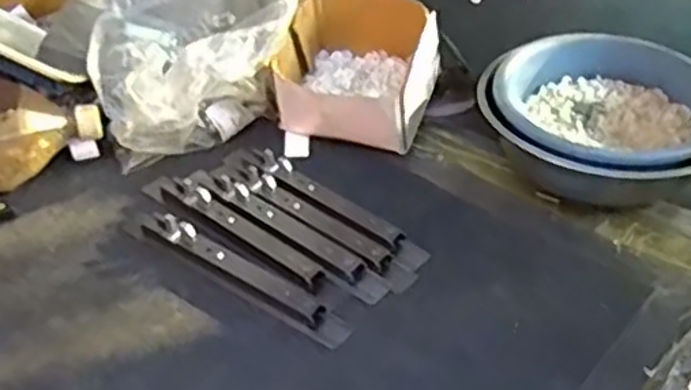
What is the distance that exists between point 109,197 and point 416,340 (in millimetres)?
307

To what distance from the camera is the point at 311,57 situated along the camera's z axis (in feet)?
2.67

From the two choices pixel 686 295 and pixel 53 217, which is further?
pixel 53 217

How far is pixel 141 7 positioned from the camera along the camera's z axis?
2.260 feet

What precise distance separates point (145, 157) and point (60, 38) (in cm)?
13.2

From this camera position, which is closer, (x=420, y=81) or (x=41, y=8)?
(x=420, y=81)

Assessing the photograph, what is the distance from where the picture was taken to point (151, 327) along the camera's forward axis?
56.8 centimetres

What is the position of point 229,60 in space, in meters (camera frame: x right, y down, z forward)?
(-0.091, -0.106, 0.635)

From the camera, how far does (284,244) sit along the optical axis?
0.62 meters

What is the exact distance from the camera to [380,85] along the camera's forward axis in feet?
2.55

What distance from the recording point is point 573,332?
558mm

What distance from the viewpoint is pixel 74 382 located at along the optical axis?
529mm

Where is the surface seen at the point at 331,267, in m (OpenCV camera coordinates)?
(-0.010, 0.055, 0.600)

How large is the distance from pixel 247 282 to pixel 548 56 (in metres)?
0.37

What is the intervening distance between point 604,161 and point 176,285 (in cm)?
35.1

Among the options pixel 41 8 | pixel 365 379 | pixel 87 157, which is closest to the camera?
pixel 365 379

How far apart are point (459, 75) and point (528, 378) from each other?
0.38 metres

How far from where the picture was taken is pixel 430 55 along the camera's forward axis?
75.0cm

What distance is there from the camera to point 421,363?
53.5 cm

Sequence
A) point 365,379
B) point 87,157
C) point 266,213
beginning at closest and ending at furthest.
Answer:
point 365,379
point 266,213
point 87,157

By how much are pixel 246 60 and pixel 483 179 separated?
23.5 cm

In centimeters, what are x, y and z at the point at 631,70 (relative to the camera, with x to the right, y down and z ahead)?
(27.7, -12.1, 75.1)

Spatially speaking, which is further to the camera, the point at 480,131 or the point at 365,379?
the point at 480,131
